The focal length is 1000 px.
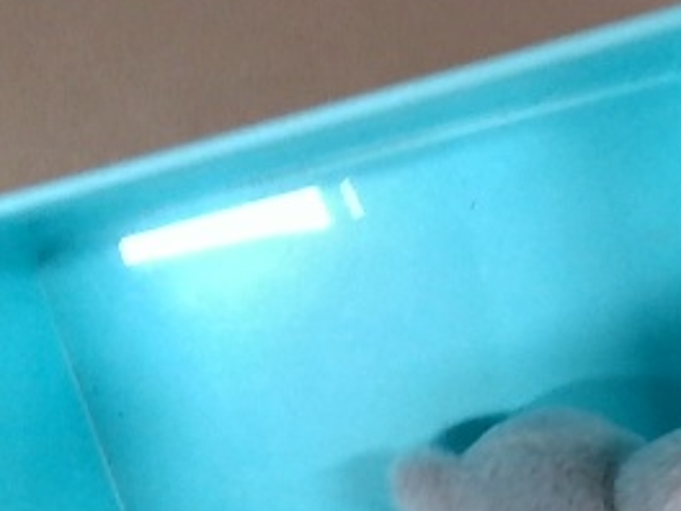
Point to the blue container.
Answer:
(310, 143)

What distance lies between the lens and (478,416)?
0.33 m

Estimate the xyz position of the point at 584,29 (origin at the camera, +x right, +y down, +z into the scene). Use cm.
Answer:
(7.6, -7.0, 31.3)

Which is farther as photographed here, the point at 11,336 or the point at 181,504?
the point at 181,504

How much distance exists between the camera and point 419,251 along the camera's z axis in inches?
12.84

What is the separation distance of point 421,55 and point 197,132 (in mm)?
75

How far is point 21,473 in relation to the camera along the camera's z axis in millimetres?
306

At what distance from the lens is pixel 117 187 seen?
24.3 centimetres

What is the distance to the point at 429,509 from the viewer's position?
28.9 centimetres

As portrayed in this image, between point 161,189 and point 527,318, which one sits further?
point 527,318

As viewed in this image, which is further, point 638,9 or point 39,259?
point 39,259

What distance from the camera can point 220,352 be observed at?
1.113 ft

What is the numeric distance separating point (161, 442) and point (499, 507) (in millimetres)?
127

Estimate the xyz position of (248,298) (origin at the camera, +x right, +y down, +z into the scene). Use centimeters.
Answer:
(-2.9, 1.5, 33.6)

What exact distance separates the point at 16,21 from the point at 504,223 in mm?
163

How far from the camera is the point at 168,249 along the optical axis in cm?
33.8

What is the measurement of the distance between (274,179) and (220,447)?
9.2 centimetres

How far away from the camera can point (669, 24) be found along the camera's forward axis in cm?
21.2
